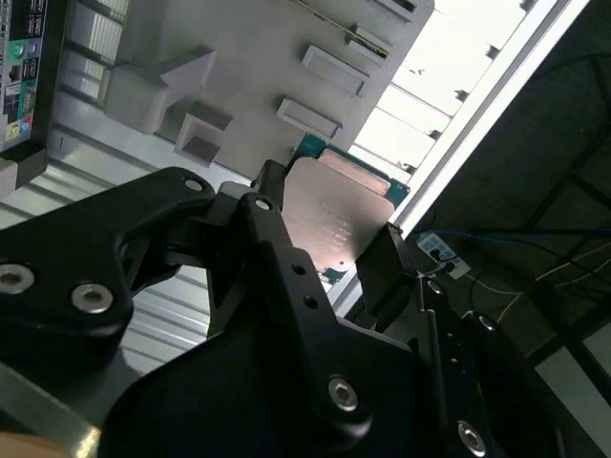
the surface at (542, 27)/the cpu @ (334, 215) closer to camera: cpu @ (334, 215)
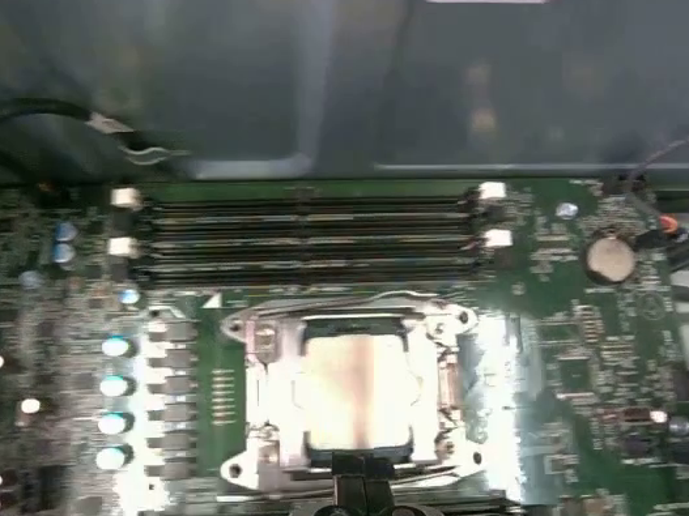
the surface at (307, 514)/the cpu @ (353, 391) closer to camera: surface at (307, 514)
